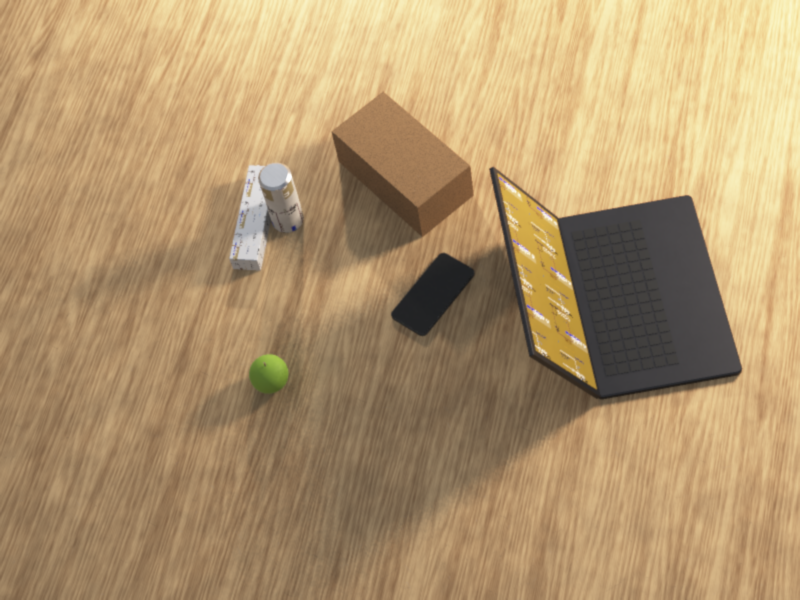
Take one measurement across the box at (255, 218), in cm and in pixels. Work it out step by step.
Physical size: about 5.5 cm
Opposite edges: (238, 215), (270, 221)
Size in the image = sqrt((270 - 238)^2 + (221 - 215)^2) = 33 px
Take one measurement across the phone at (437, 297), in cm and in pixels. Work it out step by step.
Physical size: about 6.7 cm
Opposite edges: (417, 281), (448, 306)
Size in the image = sqrt((448 - 417)^2 + (306 - 281)^2) = 40 px
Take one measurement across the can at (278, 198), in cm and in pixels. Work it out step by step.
Physical size: about 4.9 cm
Opposite edges: (266, 202), (296, 193)
Size in the image = sqrt((296 - 266)^2 + (202 - 193)^2) = 31 px
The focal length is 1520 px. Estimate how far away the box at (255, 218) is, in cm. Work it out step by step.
Depth = focal length * physical size / size in the image = 1520 * 5.5 / 33 = 253.3 cm
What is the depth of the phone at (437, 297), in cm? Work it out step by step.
Depth = focal length * physical size / size in the image = 1520 * 6.7 / 40 = 254.6 cm
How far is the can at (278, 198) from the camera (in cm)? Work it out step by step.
Depth = focal length * physical size / size in the image = 1520 * 4.9 / 31 = 240.3 cm
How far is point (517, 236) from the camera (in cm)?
226.1
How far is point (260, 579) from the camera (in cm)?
220.7
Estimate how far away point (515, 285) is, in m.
2.192
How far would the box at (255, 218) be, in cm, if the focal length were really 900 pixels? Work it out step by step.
Depth = focal length * physical size / size in the image = 900 * 5.5 / 33 = 150.0 cm
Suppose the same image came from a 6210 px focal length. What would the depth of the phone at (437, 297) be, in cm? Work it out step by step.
Depth = focal length * physical size / size in the image = 6210 * 6.7 / 40 = 1040.2 cm
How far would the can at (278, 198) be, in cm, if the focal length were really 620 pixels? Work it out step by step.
Depth = focal length * physical size / size in the image = 620 * 4.9 / 31 = 98.0 cm
